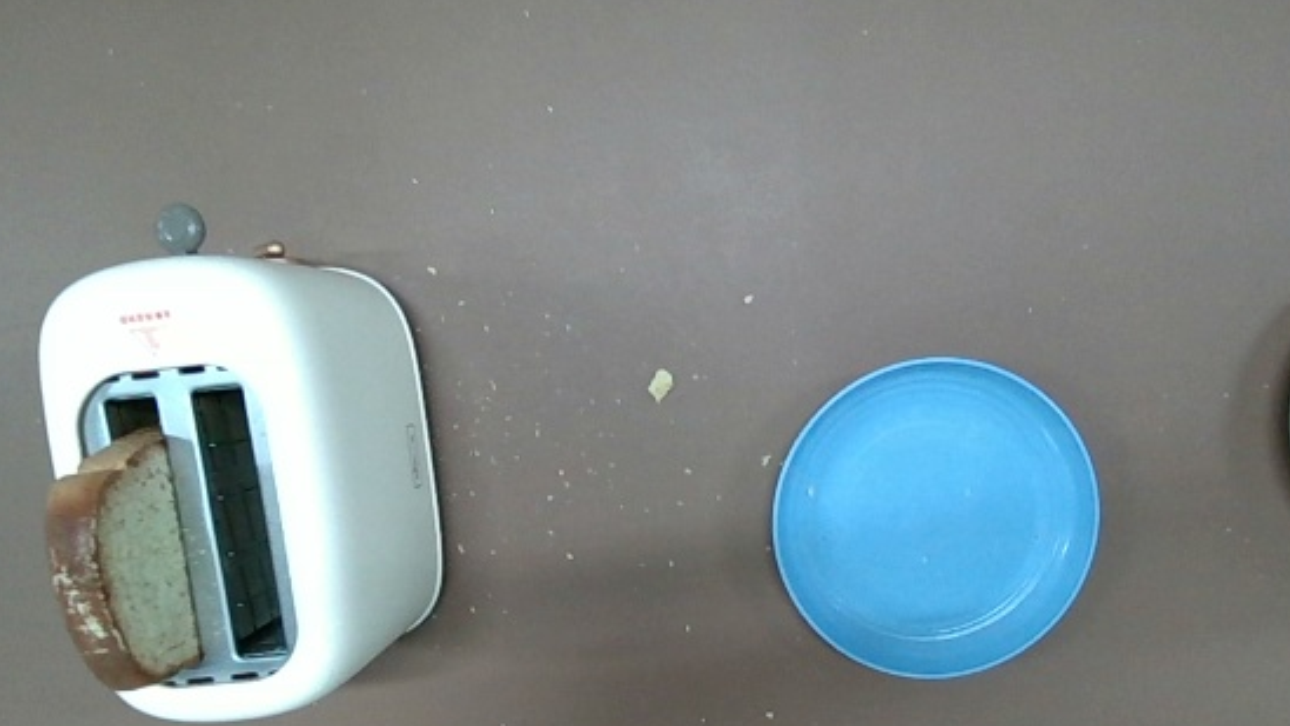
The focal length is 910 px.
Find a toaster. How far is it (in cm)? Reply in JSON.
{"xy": [271, 367], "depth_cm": 41.1}
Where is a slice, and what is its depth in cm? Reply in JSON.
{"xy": [113, 515], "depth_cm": 37.6}
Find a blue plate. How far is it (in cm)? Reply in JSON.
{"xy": [938, 489], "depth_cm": 56.7}
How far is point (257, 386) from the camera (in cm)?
41.2
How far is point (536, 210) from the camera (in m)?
0.555
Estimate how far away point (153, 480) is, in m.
0.405
